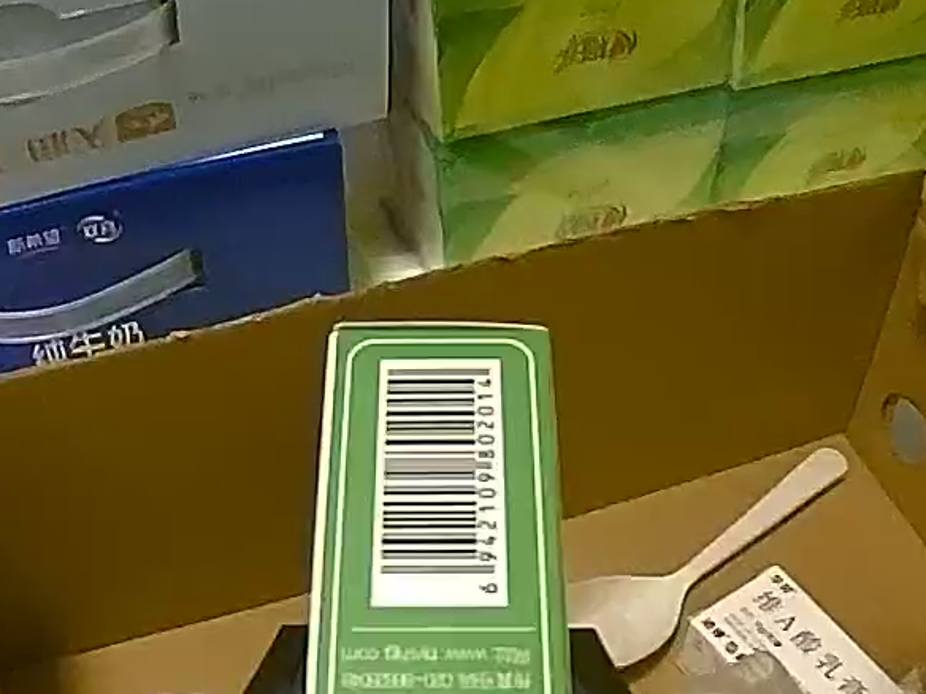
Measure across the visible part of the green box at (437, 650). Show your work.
True size ≈ 2.9 cm
Endpoints: (310, 648), (567, 653)
Size in the image = √((567 - 310)² + (653 - 648)²) = 257 px
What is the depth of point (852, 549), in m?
0.413
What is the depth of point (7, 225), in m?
0.418
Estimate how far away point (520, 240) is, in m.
0.498
